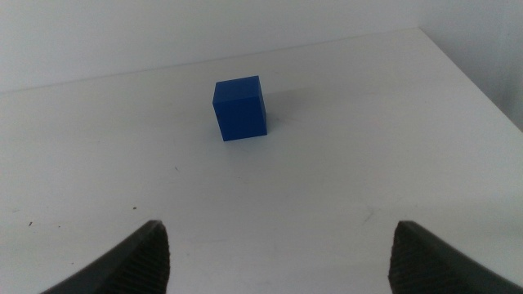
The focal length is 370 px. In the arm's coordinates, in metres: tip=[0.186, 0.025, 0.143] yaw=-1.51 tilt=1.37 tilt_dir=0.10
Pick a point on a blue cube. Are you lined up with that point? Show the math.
Blue cube: pixel (240, 107)
Where the gripper would land if lowered straight down: below the picture
Gap right in the picture ≈ -0.045 m
Gap up in the picture ≈ 0.275 m
Picture right, in the arm's axes = (cos(yaw), sin(yaw)) = (cos(-1.51), sin(-1.51)) = (0.061, -0.998)
Picture up, in the arm's axes = (-sin(yaw), cos(yaw)) = (0.998, 0.061)
Move = gap right × picture right + gap up × picture up = -0.045 × (0.061, -0.998) + 0.275 × (0.998, 0.061) = (0.272, 0.062) m
New position = tip + move = (0.186, 0.025) + (0.272, 0.062) = (0.458, 0.087) m
Length of the move = √(0.272² + 0.062²) = 0.279 m
Lined up (within 0.02 m)? 0.279 ≥ 0.02, so no
